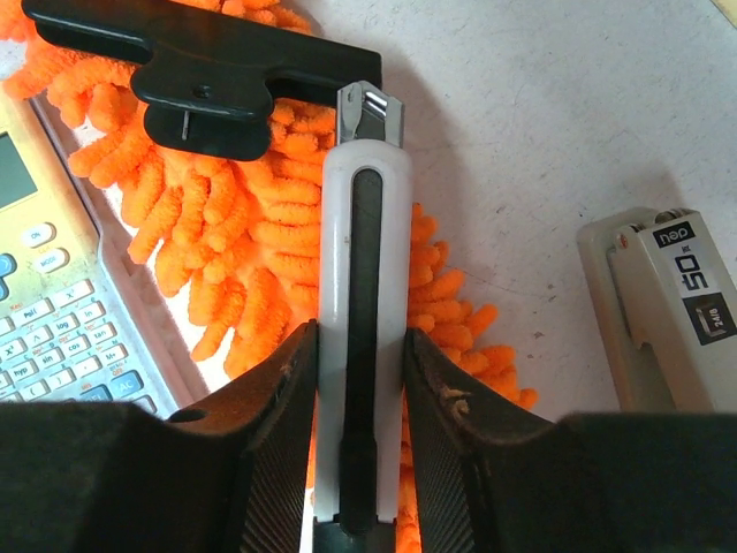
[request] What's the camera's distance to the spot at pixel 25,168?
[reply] approximately 16.1 centimetres
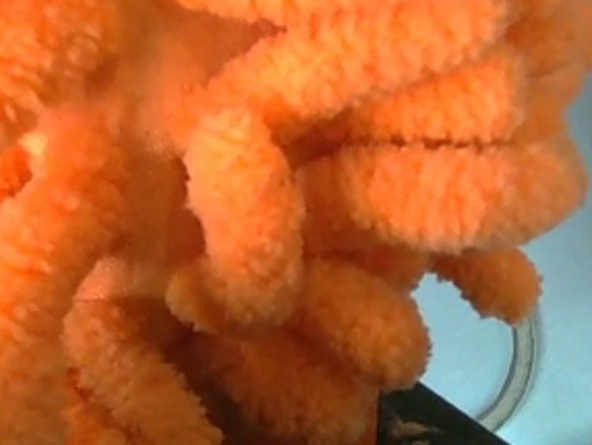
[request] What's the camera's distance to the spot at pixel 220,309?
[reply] approximately 6.9 centimetres
